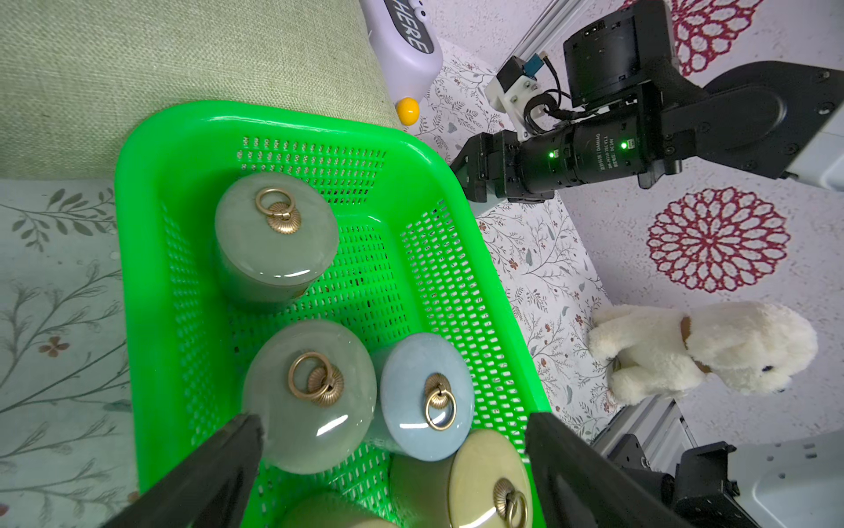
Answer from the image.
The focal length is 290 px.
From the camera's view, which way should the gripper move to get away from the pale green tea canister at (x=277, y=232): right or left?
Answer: right
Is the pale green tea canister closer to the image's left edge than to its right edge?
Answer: yes
